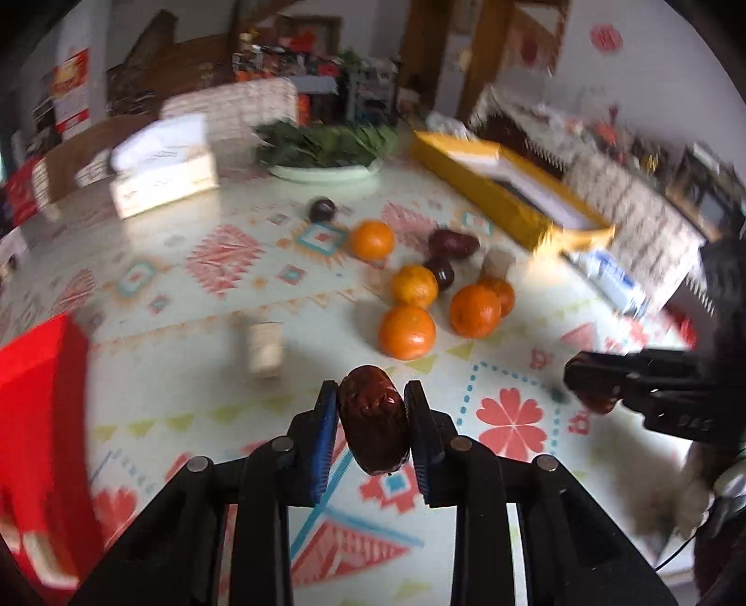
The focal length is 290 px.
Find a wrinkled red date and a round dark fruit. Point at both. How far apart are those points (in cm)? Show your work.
Wrinkled red date: pixel (369, 402), depth ≈ 10.3 cm
Round dark fruit: pixel (438, 266), depth ≈ 21.0 cm
Offset in the image plane ≈ 8.6 cm
Depth offset = 21.0 - 10.3 = 10.7 cm
Straight-line distance = √(offset in the image plane² + depth offset²) = √(8.6² + 10.7²) = 13.7 cm
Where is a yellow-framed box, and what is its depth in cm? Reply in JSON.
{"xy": [521, 222], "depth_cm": 28.3}
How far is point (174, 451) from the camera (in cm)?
11.7
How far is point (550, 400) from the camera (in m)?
0.17
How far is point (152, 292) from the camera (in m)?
0.19
